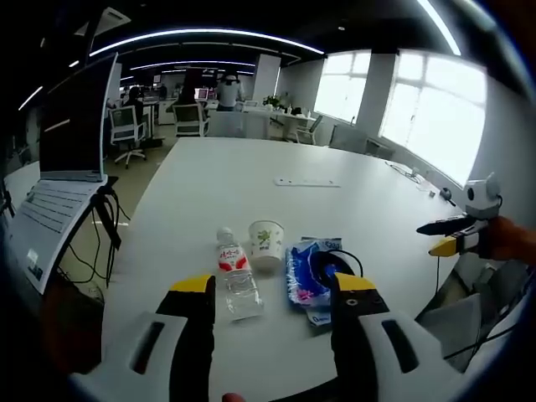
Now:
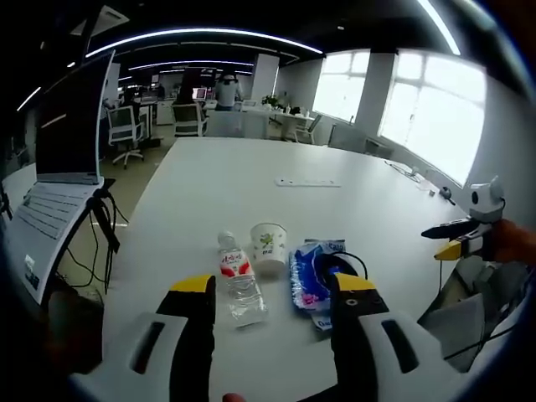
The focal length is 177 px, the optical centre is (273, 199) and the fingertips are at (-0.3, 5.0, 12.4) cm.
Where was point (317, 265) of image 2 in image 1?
[313, 263]
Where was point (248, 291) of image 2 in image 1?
[244, 285]
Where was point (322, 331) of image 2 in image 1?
[316, 326]
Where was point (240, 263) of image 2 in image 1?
[238, 258]
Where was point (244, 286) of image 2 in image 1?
[241, 280]
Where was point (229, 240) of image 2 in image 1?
[228, 237]
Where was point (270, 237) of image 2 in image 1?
[268, 234]
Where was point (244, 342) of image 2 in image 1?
[241, 337]
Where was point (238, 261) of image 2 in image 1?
[235, 256]
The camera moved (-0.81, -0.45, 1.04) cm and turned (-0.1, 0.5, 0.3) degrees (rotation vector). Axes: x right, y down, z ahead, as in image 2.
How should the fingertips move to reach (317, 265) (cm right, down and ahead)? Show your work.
Same point in image 1: (313, 263)
Lens distortion: small
Corrected for the turn = (313, 263) rotated by (0.1, -0.5, -0.3) degrees = (312, 262)
Parallax in x = 312 - 317 = -5 px, too small to triangulate
Depth by eye ≈ 30.4 cm
Right of the camera ≈ 8.2 cm
Down from the camera ≈ 12.3 cm
From the fingertips = (right, down, depth) - fingertips = (8.2, 12.3, 30.4) - (-0.3, 5.0, 12.4) = (8.5, 7.3, 18.0) cm
If I closed now, would that point be between the fingertips? no
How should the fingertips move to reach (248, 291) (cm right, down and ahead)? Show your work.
Same point in image 1: (244, 285)
Lens distortion: small
Corrected for the turn = (244, 285) rotated by (0.1, -0.5, -0.3) degrees = (243, 285)
Parallax in y = 285 - 291 = -6 px, too small to triangulate
Depth by eye ≈ 24.4 cm
Right of the camera ≈ -3.8 cm
Down from the camera ≈ 14.0 cm
From the fingertips = (right, down, depth) - fingertips = (-3.8, 14.0, 24.4) - (-0.3, 5.0, 12.4) = (-3.5, 9.0, 12.0) cm
If I closed now, would that point be between the fingertips? no
